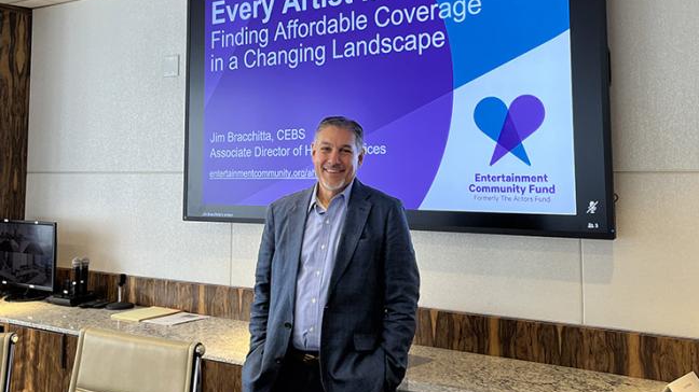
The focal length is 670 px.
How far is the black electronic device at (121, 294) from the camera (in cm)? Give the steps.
Edges: (120, 273), (120, 310)
Real size ≈ 20.7 cm
Size in the image = 310 - 273 = 37 px
Distance = focal length * real size / size in the image = 670 * 20.7 / 37 = 374.8 cm
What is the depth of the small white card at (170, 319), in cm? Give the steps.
Edges: (141, 321), (207, 316)
Real size ≈ 33.6 cm
Size in the image = sqrt((207 - 141)^2 + (321 - 316)^2) = 66 px
Distance = focal length * real size / size in the image = 670 * 33.6 / 66 = 341.1 cm
